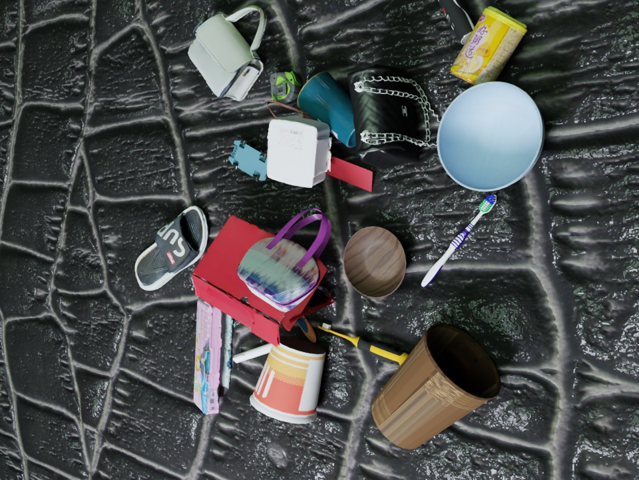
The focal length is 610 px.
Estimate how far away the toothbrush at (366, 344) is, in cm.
105.6
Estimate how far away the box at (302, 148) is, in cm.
105.1
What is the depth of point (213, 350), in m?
1.245
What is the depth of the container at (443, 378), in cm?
93.3
